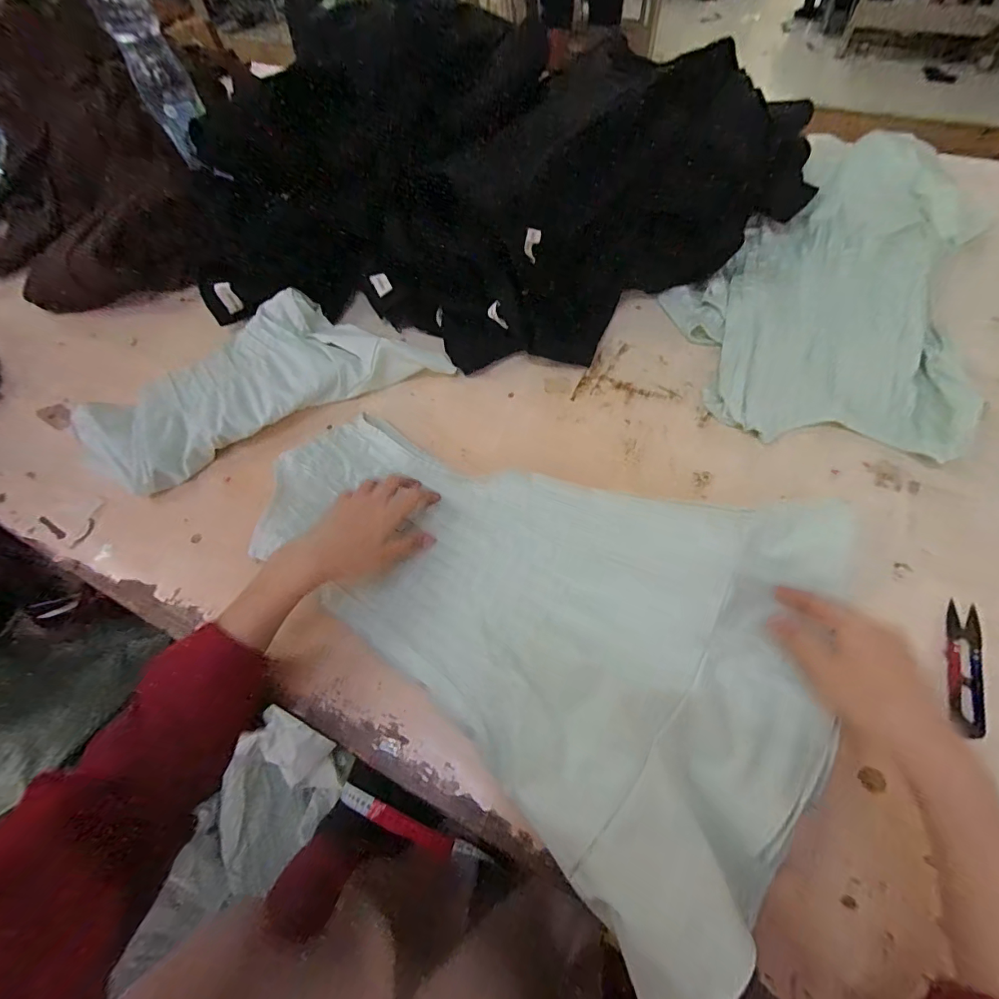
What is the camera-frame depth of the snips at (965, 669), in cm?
37.8
